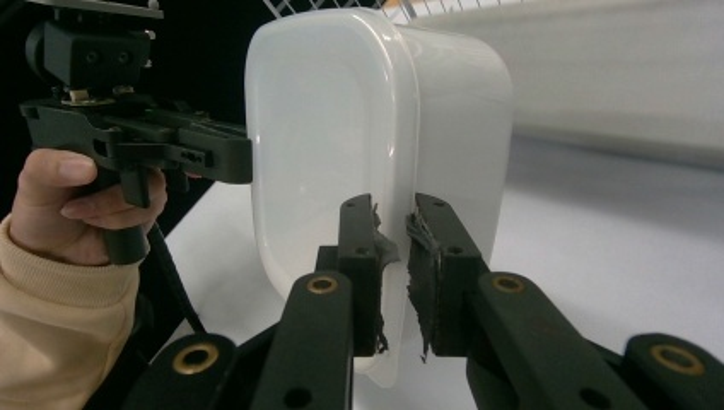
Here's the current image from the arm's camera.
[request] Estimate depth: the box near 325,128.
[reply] 13.9 centimetres
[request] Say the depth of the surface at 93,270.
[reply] 25.8 centimetres
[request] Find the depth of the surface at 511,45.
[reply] 34.0 centimetres
